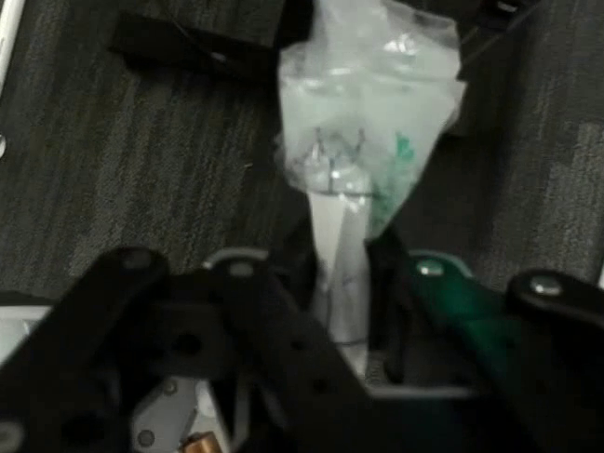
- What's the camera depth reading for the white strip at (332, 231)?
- About 5.6 in
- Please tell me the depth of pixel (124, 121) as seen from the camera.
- About 45.4 in
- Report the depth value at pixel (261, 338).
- About 4.0 in
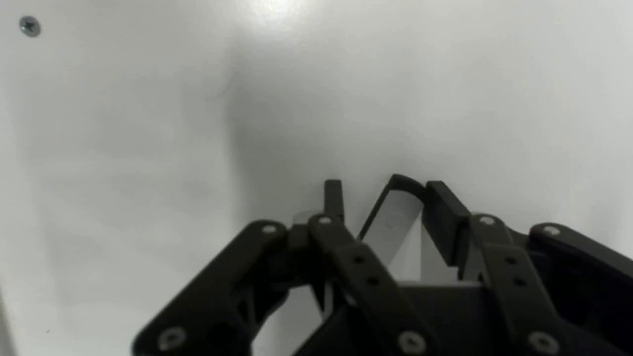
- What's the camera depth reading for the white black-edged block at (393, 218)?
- About 6.5 in
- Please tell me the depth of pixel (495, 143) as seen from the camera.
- About 6.2 in
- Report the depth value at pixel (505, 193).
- About 6.5 in
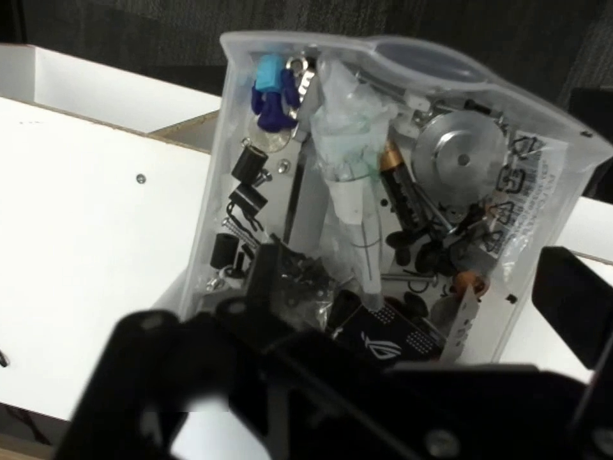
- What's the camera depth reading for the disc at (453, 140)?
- About 8.5 in
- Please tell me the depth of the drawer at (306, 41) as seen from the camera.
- About 7.3 in
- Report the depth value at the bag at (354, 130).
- About 8.2 in
